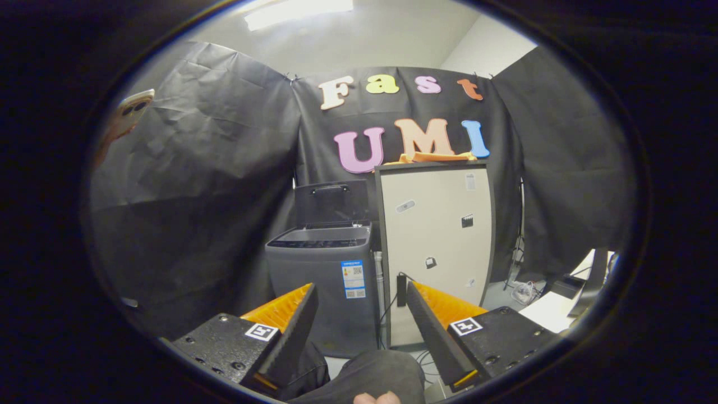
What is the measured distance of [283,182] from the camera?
0.921 metres

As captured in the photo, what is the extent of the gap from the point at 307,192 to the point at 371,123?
587mm

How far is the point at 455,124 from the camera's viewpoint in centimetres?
92.8

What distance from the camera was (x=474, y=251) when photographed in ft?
1.618

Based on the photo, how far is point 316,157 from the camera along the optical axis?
1.024 metres

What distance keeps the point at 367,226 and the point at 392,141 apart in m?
0.572

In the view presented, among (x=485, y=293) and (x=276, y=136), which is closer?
(x=485, y=293)

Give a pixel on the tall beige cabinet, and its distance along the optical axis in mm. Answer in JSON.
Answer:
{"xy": [435, 246], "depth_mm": 505}

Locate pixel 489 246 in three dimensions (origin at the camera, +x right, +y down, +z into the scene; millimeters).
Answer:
(411, 139, 487)

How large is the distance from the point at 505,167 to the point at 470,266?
889 millimetres

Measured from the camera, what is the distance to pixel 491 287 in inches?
42.37

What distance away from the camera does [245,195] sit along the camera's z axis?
684 millimetres

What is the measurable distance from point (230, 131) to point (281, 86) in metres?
0.597

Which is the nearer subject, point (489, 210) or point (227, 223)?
point (489, 210)

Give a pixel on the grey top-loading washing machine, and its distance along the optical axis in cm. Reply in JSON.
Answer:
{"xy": [323, 280], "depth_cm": 51.6}

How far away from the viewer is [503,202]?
3.116 feet

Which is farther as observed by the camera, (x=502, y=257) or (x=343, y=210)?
(x=502, y=257)

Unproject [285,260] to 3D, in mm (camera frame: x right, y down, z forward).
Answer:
(-252, 188, 532)

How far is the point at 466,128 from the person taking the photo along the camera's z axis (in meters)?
0.920
